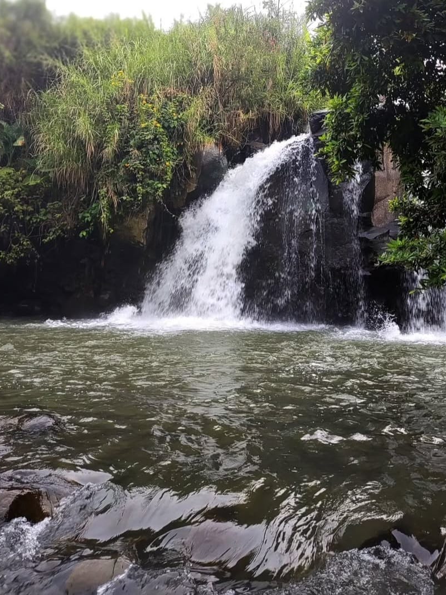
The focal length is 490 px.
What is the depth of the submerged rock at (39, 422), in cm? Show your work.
Edge pixels: (18, 424), (60, 421)
Actual size ≈ 35.6 cm
Size in pixels = √((60 - 18)² + (424 - 421)²) = 42 px
Distance = focal length · actual size / size in pixels = 490 · 35.6 / 42 = 415.3 cm
